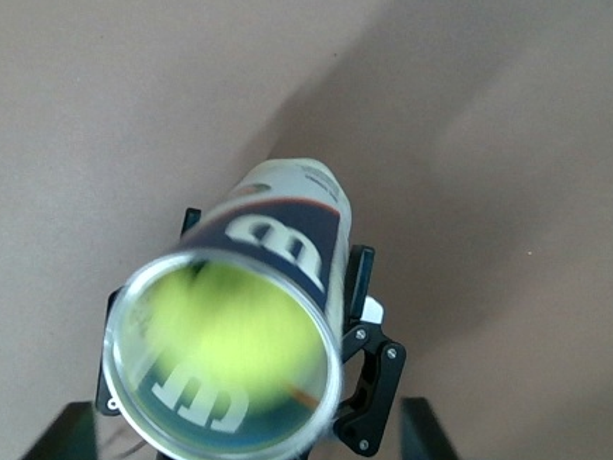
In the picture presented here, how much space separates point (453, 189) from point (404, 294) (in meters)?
0.09

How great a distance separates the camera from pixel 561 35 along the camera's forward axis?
0.32 m

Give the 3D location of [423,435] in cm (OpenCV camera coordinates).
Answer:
(2.8, 4.8, 13.0)

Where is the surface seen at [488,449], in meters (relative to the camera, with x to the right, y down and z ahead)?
(0.153, 0.184, 0.466)

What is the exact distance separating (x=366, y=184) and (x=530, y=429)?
258mm

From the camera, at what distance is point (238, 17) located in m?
0.32

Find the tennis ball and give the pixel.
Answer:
[228,345]

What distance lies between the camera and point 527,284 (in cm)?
39.5

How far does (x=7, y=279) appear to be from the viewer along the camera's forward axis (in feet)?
1.33

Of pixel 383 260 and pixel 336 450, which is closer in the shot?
pixel 383 260

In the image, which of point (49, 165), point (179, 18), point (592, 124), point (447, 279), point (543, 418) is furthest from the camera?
point (543, 418)

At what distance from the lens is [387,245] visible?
0.38 metres

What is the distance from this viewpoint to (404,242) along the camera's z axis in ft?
1.25

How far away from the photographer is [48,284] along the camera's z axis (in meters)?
0.41

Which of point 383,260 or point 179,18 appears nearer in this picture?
point 179,18

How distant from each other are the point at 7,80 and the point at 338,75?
21.1 centimetres

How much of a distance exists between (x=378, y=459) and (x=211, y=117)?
32.3 cm

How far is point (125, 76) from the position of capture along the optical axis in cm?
33.6
